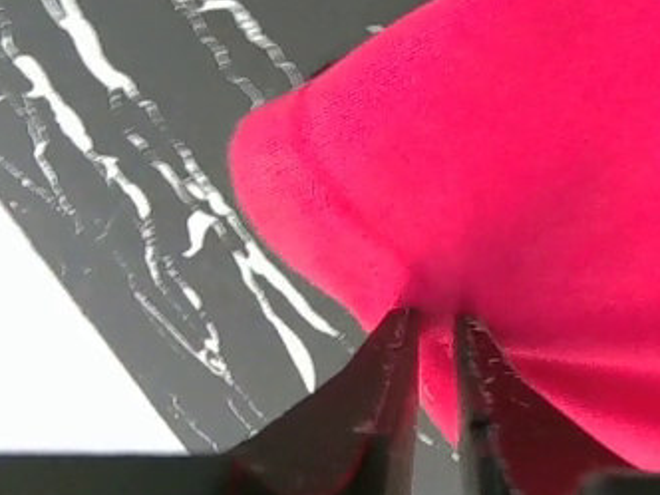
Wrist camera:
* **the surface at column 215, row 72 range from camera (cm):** 16
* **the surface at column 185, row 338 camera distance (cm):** 25
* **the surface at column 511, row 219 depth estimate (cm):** 12
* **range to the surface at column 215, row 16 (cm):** 15
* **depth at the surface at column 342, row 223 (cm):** 15
